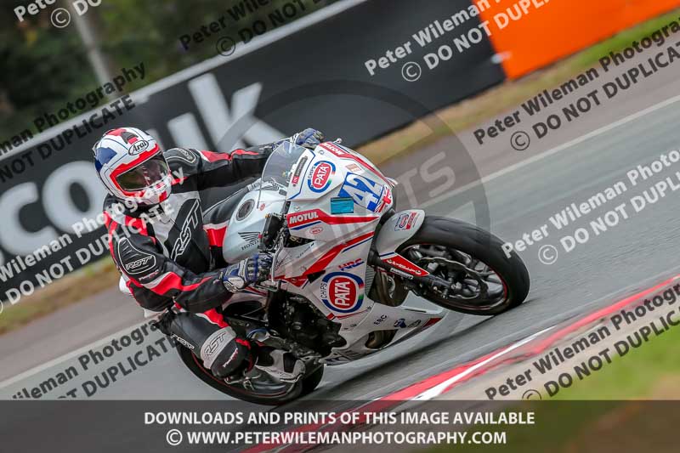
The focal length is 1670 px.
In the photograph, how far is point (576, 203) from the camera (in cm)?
1279

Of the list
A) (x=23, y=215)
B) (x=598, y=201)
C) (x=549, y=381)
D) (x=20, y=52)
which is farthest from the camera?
(x=20, y=52)

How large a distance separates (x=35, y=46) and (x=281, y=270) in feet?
96.5

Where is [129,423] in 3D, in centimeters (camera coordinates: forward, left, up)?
(1223, 154, -144)

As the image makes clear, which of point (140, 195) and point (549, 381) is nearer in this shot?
point (549, 381)

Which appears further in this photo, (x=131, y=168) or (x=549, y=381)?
(x=131, y=168)

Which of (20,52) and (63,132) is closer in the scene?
(63,132)

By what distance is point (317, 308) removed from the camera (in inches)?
383

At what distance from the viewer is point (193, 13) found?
38.1m

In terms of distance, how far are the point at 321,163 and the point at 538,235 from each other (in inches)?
151

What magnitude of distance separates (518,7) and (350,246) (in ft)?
32.4

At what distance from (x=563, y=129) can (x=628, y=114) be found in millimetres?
724

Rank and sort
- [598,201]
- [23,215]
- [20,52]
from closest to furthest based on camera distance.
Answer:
[598,201] → [23,215] → [20,52]

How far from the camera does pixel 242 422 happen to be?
1127 centimetres

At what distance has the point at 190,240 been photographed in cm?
994

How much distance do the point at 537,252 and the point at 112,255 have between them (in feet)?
10.8

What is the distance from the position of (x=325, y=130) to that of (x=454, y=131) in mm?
1391

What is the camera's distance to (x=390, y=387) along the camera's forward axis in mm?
9734

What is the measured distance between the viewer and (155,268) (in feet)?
30.7

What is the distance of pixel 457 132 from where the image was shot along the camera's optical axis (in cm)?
1802

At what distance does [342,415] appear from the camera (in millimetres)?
9500

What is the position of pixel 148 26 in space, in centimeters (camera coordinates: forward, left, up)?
(3878, 445, 464)

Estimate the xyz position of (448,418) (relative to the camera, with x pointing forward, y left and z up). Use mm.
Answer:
(7641, -496, -879)
